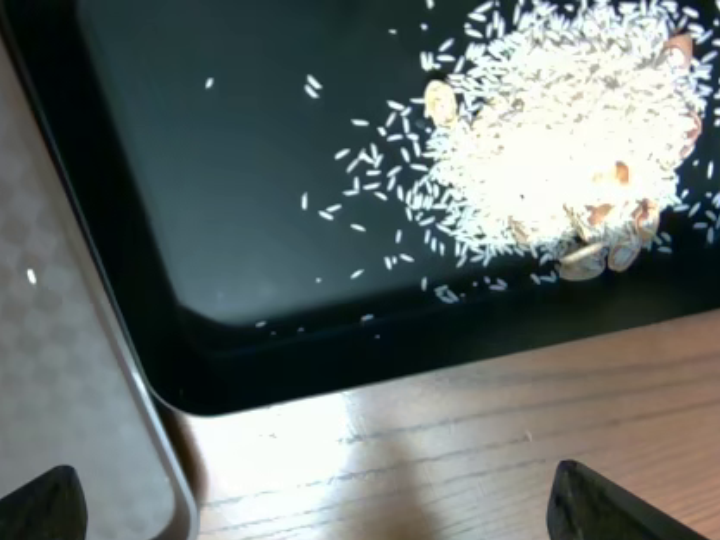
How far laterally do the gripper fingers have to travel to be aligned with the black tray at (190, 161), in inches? 2.0 inches left
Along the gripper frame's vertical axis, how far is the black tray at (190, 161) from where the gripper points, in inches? 1.1 inches up
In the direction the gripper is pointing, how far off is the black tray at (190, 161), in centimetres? about 17.0 centimetres
